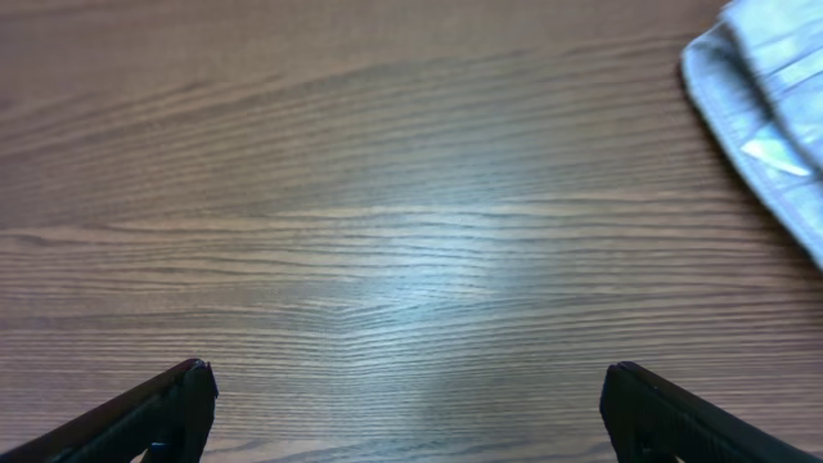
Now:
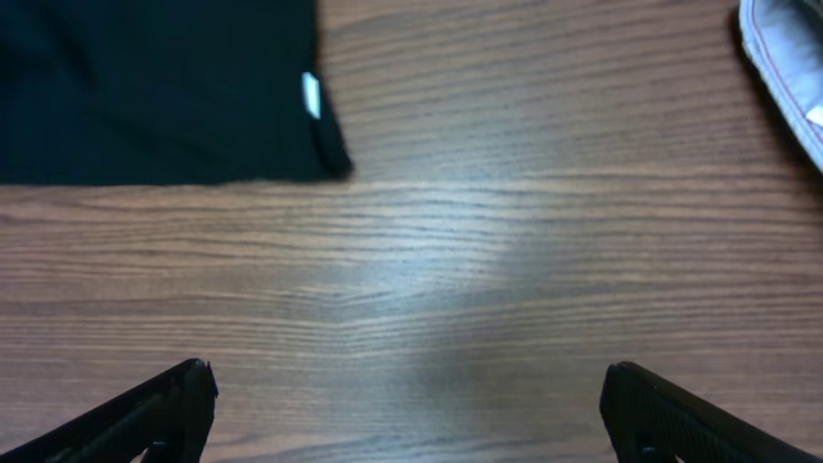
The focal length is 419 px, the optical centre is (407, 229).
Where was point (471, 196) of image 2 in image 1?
[460, 218]
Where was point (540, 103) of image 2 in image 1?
[520, 138]
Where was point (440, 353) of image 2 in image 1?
[433, 360]
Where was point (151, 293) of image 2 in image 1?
[168, 308]
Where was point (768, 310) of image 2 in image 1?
[727, 318]
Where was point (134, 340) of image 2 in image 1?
[150, 351]
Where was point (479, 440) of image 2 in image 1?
[470, 443]
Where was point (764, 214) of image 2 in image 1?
[718, 233]
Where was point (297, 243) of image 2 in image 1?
[304, 261]
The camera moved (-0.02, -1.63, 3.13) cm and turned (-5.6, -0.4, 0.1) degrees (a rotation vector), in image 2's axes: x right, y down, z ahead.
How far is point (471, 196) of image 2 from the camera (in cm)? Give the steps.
Match in image 1: (460, 218)
Lens distortion: small
Corrected for the turn = (460, 218) rotated by (5.6, 0.4, -0.1) degrees = (463, 177)
Shift in y = 177 − 196 = -19 px
Pixels from centre = 177 − 229 = -52 px
Depth = (focal length × move down − pixels from centre × move ahead) ÷ shift = (419 × (-1.63) − (-52) × 3.13) ÷ (-19) = (-682.97 − (-162.76)) ÷ (-19) = -520.21 ÷ (-19) = 27.4 cm
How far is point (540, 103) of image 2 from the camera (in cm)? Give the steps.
Match in image 1: (520, 138)
Lens distortion: small
Corrected for the turn = (520, 138) rotated by (5.6, 0.4, -0.1) degrees = (526, 94)
Shift in x = 526 − 540 = -14 px
Pixels from centre = 526 − 407 = 119 px
Depth = (focal length × move right − pixels from centre × move ahead) ÷ shift = (419 × (-0.02) − 119 × 3.13) ÷ (-14) = (-8.38 − 372.47) ÷ (-14) = -380.85 ÷ (-14) = 27.2 cm
